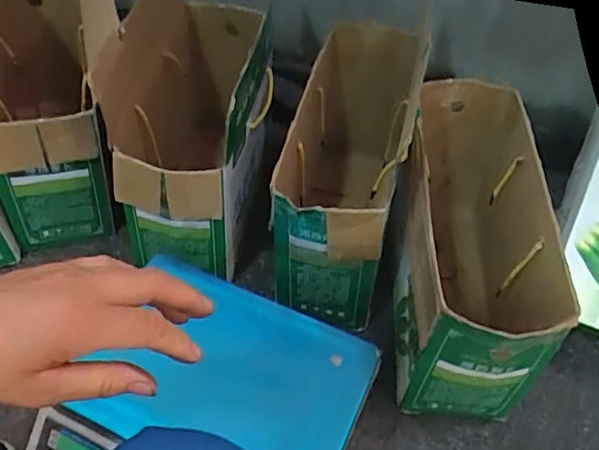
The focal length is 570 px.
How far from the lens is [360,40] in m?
0.816

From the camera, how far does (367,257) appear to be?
0.671m

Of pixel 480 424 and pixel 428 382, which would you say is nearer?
pixel 428 382

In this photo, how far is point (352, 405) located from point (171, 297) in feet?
1.241

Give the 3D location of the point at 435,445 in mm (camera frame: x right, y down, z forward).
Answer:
(170, 276, 713)

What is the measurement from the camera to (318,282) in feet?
2.404

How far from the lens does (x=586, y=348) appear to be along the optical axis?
80.7 cm

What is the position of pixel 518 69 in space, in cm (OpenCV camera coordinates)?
(31.9, -22.6, 82.8)

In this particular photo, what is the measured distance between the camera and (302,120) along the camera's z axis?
0.712 meters

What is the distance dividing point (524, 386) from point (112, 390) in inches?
20.24

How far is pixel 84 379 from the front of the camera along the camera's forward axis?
29.3 cm

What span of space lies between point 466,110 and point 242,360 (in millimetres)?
456

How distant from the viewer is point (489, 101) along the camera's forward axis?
0.785 m

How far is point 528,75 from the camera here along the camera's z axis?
0.836 metres

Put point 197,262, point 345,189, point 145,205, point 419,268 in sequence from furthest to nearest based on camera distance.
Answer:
point 345,189
point 197,262
point 145,205
point 419,268

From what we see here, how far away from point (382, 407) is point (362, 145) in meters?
0.493

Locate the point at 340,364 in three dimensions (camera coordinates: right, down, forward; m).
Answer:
(0.049, 0.165, 0.672)

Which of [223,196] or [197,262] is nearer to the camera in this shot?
[223,196]

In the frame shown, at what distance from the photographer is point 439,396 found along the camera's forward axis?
2.224ft

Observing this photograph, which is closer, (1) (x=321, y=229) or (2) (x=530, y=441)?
(1) (x=321, y=229)

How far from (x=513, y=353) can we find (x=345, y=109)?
52.4cm

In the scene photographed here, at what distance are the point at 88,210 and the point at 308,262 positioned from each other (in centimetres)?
34.2

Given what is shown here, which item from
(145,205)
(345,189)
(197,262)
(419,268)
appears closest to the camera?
(419,268)
